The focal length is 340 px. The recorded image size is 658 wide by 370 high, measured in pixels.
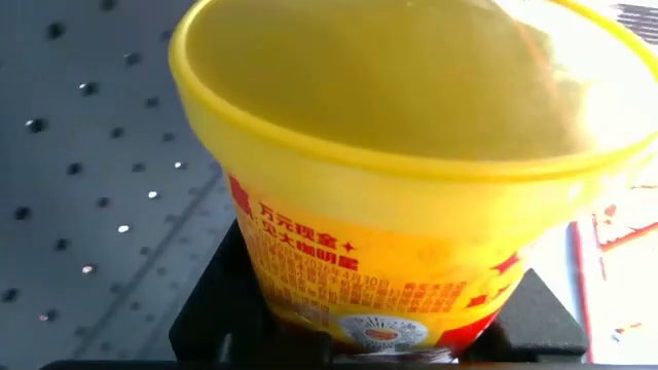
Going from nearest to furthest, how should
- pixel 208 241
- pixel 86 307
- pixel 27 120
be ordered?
1. pixel 27 120
2. pixel 86 307
3. pixel 208 241

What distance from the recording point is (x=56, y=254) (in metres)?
0.146

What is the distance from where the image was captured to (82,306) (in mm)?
168

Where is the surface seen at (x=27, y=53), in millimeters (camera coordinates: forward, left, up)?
(113, 102, 46)

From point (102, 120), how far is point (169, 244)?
0.323 feet

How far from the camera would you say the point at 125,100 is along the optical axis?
0.509ft

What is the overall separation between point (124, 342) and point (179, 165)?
0.373 ft

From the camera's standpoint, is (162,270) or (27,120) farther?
(162,270)

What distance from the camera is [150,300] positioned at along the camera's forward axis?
0.218 meters

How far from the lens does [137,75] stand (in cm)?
15.6

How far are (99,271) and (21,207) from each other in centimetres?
5.8

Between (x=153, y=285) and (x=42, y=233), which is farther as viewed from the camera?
(x=153, y=285)

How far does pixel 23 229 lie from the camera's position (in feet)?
0.423

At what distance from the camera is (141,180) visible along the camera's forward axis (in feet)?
0.590

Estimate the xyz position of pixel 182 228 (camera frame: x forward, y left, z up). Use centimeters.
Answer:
(22.8, 9.9, -2.7)

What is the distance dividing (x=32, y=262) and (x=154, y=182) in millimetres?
67

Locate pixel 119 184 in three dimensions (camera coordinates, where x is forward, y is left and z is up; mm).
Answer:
(167, 104, 2)

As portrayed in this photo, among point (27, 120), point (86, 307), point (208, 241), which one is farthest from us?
point (208, 241)

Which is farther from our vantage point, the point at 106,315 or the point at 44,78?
the point at 106,315

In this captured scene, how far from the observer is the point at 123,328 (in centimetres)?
20.0

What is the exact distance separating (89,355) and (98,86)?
0.145 m

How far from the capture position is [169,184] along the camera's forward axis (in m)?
0.203

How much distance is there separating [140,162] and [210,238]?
10.4 centimetres
